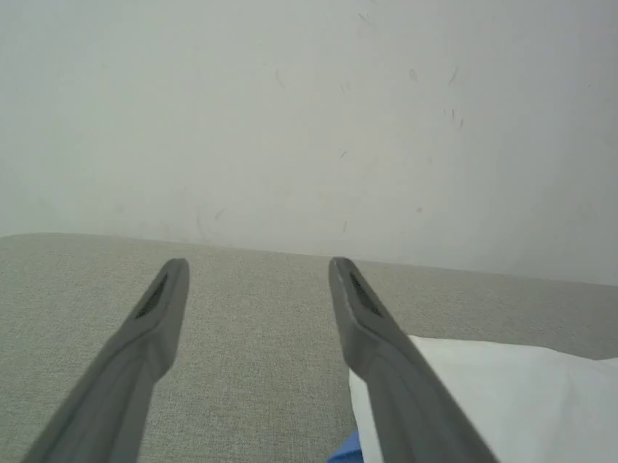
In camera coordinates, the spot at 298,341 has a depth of 0.324 metres.
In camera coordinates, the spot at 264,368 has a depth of 0.289 metres.
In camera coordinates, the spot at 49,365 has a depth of 0.254 metres.
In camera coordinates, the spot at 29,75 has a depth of 0.487 metres.
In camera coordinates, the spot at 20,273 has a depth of 0.365 metres.
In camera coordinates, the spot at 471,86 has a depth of 0.555 metres.
